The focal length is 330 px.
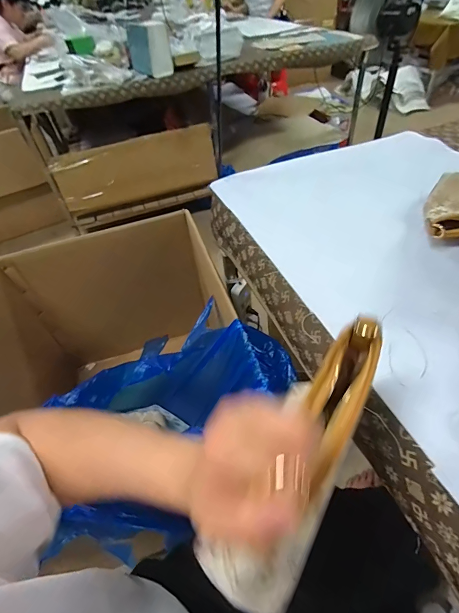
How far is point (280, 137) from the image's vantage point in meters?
2.286

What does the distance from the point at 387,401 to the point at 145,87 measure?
1.629 metres

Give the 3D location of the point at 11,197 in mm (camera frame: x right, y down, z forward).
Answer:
(-1267, -634, 1922)

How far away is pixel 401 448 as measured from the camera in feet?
1.218

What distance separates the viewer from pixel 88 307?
124.3 centimetres

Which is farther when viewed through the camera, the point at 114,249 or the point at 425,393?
the point at 114,249

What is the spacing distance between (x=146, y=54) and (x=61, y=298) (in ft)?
3.726

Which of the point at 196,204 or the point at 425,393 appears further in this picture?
the point at 196,204

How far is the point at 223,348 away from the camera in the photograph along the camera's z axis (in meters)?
0.768

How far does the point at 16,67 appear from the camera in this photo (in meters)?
2.145

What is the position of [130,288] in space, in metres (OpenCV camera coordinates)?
(-0.387, -0.070, 1.295)

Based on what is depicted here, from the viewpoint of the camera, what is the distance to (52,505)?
0.281 m

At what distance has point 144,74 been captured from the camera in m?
1.510

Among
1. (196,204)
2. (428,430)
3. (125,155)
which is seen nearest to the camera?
(428,430)

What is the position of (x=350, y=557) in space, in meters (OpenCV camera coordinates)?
(0.140, 0.288, 0.380)

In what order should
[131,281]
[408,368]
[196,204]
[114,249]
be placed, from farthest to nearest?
[196,204], [131,281], [114,249], [408,368]

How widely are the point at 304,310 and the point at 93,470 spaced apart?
1.147 feet

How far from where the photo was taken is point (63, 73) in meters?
1.549

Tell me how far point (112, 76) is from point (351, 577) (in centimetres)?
187.7

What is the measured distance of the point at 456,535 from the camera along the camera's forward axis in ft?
1.066

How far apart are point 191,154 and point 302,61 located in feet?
2.257

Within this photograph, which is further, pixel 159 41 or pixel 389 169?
pixel 159 41

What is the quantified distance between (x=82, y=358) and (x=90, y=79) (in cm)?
122.2
